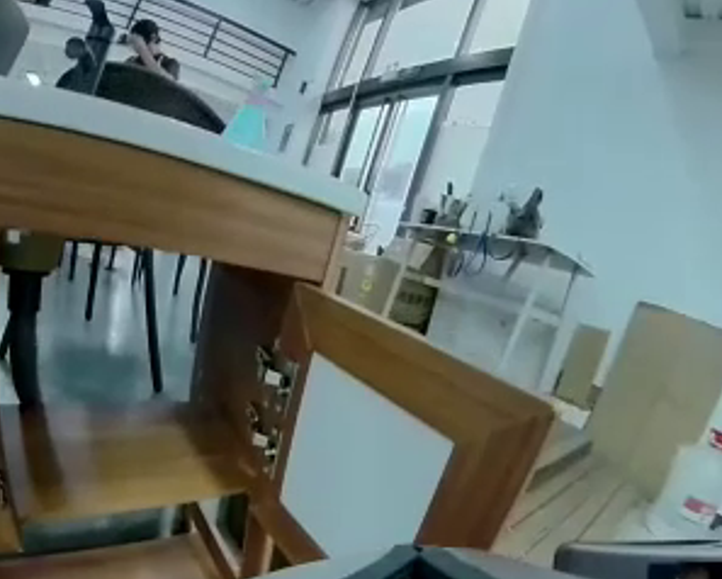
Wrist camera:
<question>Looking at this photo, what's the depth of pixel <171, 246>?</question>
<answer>Its depth is about 29 centimeters.</answer>
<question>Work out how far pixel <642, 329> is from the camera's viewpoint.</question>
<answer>167 centimeters.</answer>
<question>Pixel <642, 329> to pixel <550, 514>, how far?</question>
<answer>That's roughly 129 centimeters.</answer>
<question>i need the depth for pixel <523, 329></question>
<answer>About 204 centimeters from the camera.</answer>
